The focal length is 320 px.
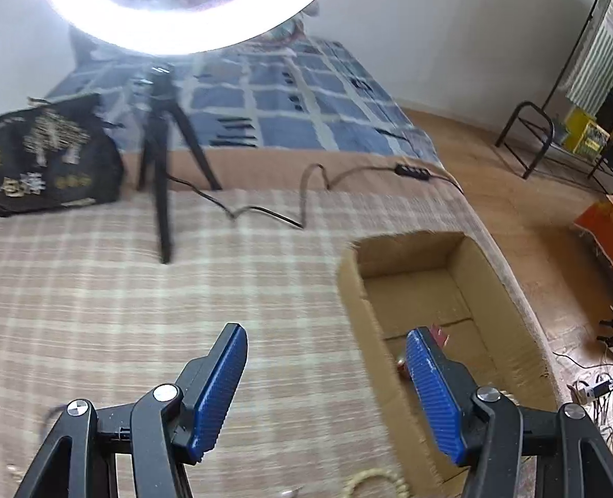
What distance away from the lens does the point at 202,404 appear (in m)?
0.072

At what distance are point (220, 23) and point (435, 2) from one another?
1.573 m

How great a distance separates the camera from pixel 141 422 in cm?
6.1

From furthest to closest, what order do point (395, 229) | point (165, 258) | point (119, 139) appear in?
point (119, 139)
point (395, 229)
point (165, 258)

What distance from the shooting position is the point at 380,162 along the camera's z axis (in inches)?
21.08

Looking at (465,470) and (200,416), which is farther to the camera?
(465,470)

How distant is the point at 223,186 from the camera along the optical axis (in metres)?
0.421

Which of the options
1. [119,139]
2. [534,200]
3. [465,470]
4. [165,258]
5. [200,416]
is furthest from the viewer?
[534,200]

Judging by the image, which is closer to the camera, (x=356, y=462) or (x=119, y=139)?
(x=356, y=462)

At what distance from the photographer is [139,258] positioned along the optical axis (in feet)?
1.059

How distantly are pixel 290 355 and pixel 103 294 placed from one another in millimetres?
207

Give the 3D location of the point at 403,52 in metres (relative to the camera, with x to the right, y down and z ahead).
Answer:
(0.491, -1.029, 1.376)

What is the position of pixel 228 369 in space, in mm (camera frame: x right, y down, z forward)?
(-25, 38, 95)

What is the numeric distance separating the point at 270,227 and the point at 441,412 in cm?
33.2

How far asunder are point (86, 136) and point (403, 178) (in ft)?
1.582

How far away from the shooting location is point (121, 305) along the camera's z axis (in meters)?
0.283

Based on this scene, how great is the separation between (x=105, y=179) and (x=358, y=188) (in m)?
0.361

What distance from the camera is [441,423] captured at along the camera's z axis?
7.2 cm

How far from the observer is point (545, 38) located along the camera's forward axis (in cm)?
122.1

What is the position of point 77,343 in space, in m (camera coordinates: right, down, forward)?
(-0.227, 0.092, 0.244)

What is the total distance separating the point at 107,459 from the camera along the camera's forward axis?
0.194 feet

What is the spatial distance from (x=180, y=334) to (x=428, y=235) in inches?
11.16
